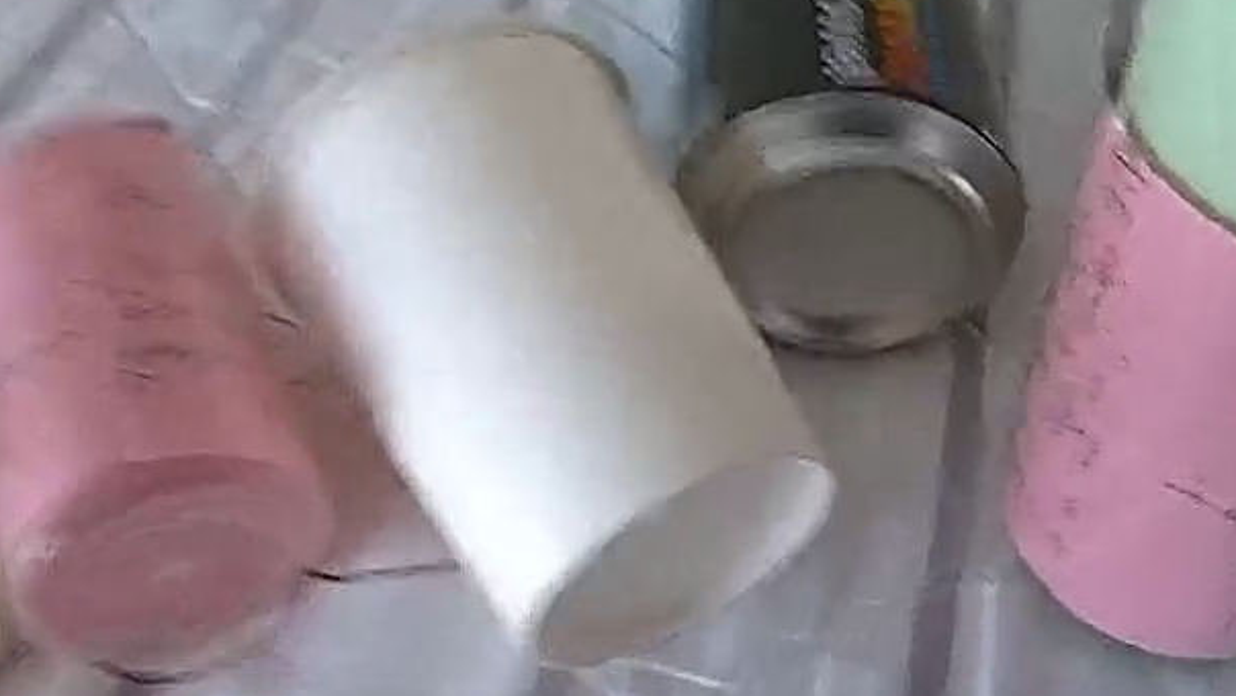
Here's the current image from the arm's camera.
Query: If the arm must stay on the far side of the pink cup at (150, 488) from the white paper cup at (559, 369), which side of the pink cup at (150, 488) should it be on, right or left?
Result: left
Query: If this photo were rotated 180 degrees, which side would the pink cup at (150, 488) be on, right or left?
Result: right
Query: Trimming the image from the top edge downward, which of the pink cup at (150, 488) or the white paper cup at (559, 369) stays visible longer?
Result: the pink cup
